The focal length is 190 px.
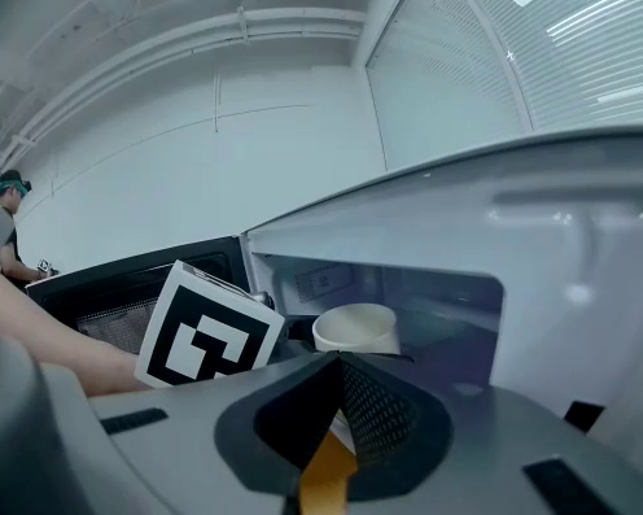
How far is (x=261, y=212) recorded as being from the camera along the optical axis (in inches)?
65.57

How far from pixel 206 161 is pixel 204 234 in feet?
2.173

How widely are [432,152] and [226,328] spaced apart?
1.240 metres

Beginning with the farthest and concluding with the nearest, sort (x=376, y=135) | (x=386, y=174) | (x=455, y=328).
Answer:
(x=376, y=135)
(x=455, y=328)
(x=386, y=174)

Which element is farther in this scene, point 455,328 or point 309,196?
point 309,196

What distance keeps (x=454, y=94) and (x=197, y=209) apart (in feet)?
6.529

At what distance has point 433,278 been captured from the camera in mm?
353

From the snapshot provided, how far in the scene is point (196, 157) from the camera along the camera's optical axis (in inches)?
61.28

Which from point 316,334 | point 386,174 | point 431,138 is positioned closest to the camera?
point 386,174

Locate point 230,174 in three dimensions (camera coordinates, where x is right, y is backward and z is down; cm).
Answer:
(-81.9, -160.9, -73.5)

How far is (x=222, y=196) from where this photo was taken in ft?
5.296

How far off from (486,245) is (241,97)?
2.321 meters

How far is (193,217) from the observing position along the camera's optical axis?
1.592m

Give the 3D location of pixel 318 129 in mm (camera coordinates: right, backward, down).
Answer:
(-47, -1658, -1204)

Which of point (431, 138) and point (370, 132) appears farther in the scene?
point (370, 132)

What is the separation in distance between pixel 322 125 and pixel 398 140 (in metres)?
0.813

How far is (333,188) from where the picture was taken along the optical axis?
5.621ft

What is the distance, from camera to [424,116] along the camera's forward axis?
89.6 cm

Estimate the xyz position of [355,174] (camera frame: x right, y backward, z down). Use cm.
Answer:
(30.8, -171.3, -76.9)

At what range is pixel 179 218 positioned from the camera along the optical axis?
5.166 feet

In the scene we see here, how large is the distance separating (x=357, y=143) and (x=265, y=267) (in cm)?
182.7

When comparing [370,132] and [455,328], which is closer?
[455,328]

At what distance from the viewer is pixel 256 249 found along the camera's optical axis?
25.6 centimetres
